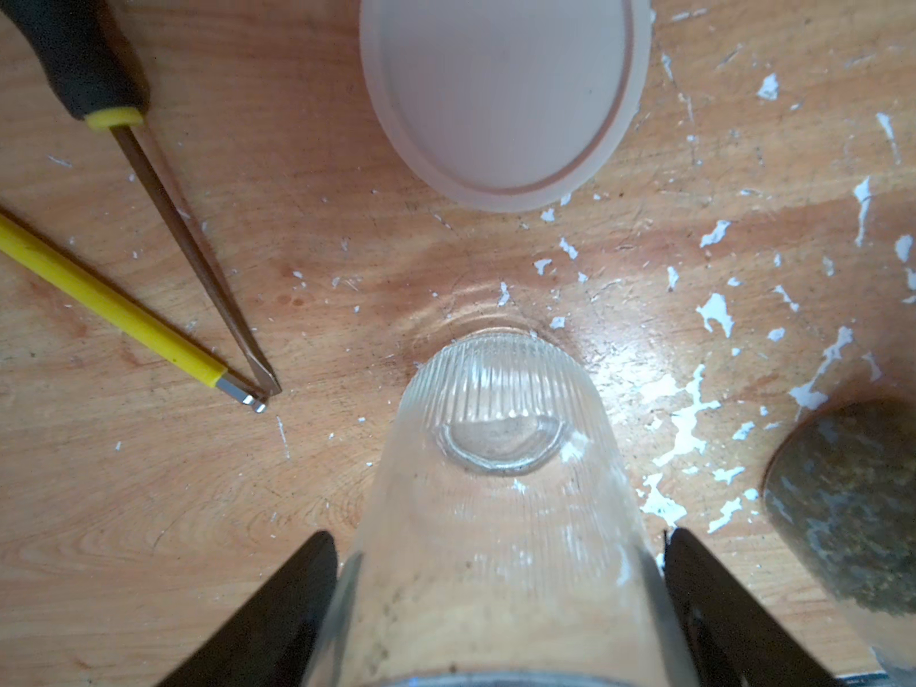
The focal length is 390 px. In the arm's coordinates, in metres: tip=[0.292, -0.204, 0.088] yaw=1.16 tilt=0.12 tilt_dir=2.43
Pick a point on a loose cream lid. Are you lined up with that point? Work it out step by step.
Loose cream lid: at (501, 94)
Where the gripper would land: (491, 394)
Gap right in the picture ≈ 0.004 m
Gap up in the picture ≈ 0.102 m
Picture right, in the arm's axes = (cos(yaw), sin(yaw)) = (cos(1.16), sin(1.16)) = (0.399, 0.917)
Picture up, in the arm's axes = (-sin(yaw), cos(yaw)) = (-0.917, 0.399)
Move = gap right × picture right + gap up × picture up = 0.004 × (0.399, 0.917) + 0.102 × (-0.917, 0.399) = (-0.092, 0.044) m
Goal = tip + move = (0.292, -0.204) + (-0.092, 0.044) = (0.200, -0.160) m
Length of the move = √((-0.092)² + 0.044²) = 0.102 m
Lined up (within 0.02 m)? 0.102 ≥ 0.02, so no
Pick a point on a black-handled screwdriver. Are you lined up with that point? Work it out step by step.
Black-handled screwdriver: at (90, 66)
Where the gripper would land: (491, 394)
Gap right in the picture ≈ -0.113 m
Gap up in the picture ≈ 0.109 m
Picture right, in the arm's axes = (cos(yaw), sin(yaw)) = (cos(1.16), sin(1.16)) = (0.399, 0.917)
Picture up, in the arm's axes = (-sin(yaw), cos(yaw)) = (-0.917, 0.399)
Move = gap right × picture right + gap up × picture up = -0.113 × (0.399, 0.917) + 0.109 × (-0.917, 0.399) = (-0.145, -0.060) m
Goal = tip + move = (0.292, -0.204) + (-0.145, -0.060) = (0.147, -0.264) m
Length of the move = √((-0.145)² + (-0.060)²) = 0.157 m
Lined up (within 0.02 m)? 0.157 ≥ 0.02, so no
